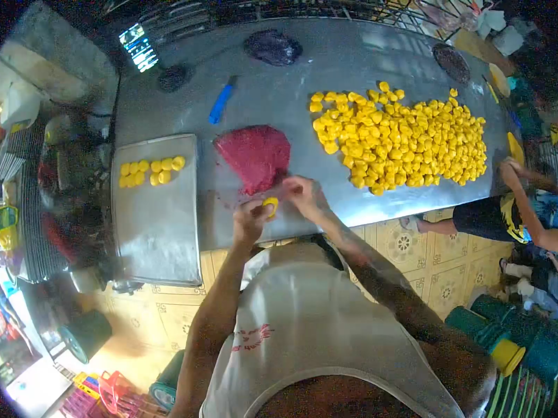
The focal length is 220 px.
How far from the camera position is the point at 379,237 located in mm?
1380

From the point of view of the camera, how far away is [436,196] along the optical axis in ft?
1.98

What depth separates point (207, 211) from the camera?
23.43 inches

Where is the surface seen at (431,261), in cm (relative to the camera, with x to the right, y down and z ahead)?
(121.9, 42.1, 136.1)

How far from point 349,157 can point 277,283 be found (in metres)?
0.41

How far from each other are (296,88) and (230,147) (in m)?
0.27

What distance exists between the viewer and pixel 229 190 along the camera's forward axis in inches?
22.75

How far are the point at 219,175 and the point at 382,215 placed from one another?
1.662ft

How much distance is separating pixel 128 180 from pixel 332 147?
62.8cm

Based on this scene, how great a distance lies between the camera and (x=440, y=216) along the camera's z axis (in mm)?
1358

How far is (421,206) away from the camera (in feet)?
2.02

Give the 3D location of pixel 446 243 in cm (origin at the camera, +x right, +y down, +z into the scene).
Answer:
(137.3, 27.7, 134.3)

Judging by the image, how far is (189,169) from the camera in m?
0.56

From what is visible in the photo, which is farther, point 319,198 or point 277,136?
point 277,136

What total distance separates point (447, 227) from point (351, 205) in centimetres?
139.8

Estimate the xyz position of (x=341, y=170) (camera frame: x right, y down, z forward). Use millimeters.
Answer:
(180, -111, 596)

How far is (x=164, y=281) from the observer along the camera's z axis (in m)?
0.61

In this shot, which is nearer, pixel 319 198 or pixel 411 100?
pixel 319 198

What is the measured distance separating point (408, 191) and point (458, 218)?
665 millimetres

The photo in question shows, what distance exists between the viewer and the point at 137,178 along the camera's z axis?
545mm
